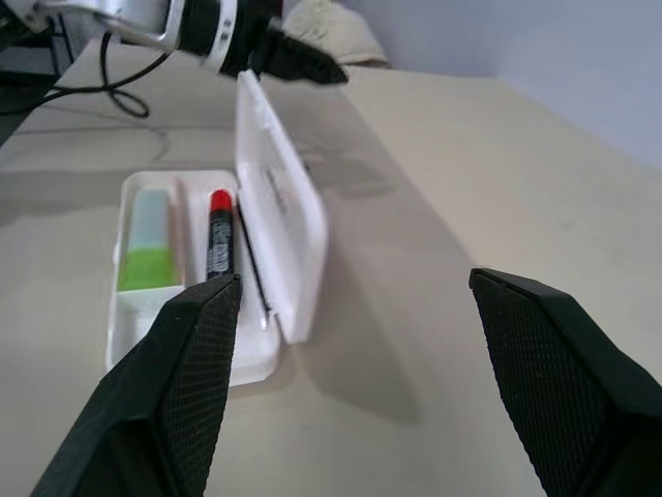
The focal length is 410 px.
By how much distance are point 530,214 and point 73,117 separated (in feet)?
1.538

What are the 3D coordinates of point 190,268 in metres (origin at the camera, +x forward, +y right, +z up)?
(0.272, -0.089, -0.014)

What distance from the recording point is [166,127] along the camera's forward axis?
1.384ft

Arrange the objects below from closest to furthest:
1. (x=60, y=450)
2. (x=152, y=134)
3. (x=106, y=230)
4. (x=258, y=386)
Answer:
1. (x=60, y=450)
2. (x=258, y=386)
3. (x=106, y=230)
4. (x=152, y=134)

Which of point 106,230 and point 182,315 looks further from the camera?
point 106,230

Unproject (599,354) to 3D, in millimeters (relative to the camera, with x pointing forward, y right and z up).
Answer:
(64, 43, -17)

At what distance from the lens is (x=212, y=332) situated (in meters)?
0.079

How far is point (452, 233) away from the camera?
14.15 inches

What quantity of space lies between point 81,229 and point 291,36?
8.76 inches

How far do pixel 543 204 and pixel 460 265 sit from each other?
0.175 metres

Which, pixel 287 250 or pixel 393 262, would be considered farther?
pixel 393 262

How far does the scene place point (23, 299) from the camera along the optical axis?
23.1cm

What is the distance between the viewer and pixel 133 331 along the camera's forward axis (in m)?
0.226

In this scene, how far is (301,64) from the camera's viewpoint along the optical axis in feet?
1.131

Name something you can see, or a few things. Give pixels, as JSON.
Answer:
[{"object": "case", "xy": [295, 222]}]

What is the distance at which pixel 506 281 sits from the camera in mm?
88

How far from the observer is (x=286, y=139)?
20.1 cm
